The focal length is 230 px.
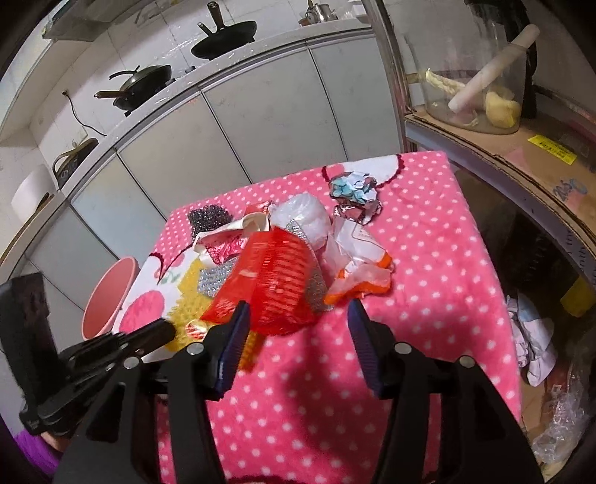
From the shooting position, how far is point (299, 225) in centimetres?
21.7

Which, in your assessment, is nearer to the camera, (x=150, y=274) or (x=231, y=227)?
(x=231, y=227)

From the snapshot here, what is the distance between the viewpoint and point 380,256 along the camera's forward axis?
0.172 meters

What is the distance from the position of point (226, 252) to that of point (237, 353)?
172 millimetres

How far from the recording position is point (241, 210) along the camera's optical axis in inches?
13.84

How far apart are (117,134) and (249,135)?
1.667 feet

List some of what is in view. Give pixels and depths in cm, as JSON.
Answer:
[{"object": "pink bin", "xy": [108, 298], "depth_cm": 41.9}, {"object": "orange-white wrapper", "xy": [358, 261], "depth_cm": 17.3}]

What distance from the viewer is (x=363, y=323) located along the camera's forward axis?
9.4 cm

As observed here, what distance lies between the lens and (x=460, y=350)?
123 millimetres

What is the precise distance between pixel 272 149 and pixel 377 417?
2.749ft

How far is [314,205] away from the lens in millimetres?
221

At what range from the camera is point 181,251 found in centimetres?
34.3

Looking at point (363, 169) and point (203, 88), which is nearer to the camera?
point (363, 169)

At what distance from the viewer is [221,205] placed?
1.251 feet

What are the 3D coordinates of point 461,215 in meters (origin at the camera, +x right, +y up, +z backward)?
(0.167, 0.031, -0.191)

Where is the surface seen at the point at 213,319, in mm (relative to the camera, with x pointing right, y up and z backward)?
(-59, -50, -144)

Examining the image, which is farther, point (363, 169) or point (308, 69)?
point (308, 69)

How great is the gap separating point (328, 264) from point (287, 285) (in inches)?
2.95
